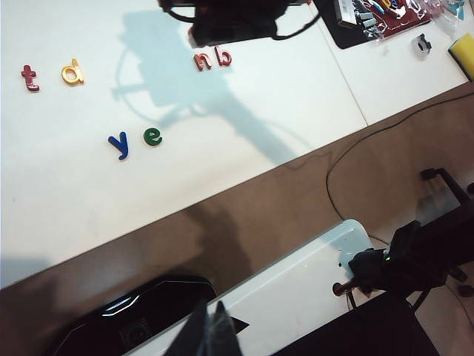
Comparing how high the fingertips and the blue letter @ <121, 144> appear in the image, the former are lower.
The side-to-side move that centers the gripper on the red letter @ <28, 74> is 24.9 cm left.
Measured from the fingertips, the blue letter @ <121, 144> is 37.1 cm away.
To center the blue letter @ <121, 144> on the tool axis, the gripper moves 14.9 cm left and 9.0 cm down.
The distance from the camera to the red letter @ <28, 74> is 40.0 cm.
